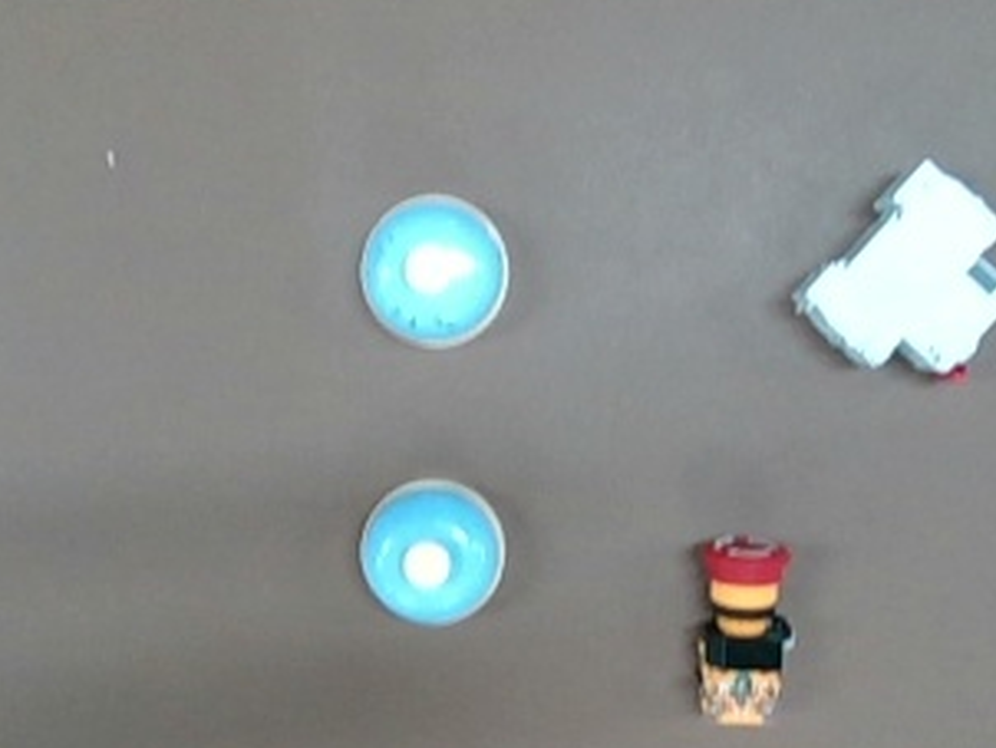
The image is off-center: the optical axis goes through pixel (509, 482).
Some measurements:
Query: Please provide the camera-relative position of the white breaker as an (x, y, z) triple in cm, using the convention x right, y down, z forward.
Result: (16.2, -8.4, 52.2)
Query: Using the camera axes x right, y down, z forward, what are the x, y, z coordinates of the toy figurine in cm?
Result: (10.2, 6.2, 54.8)
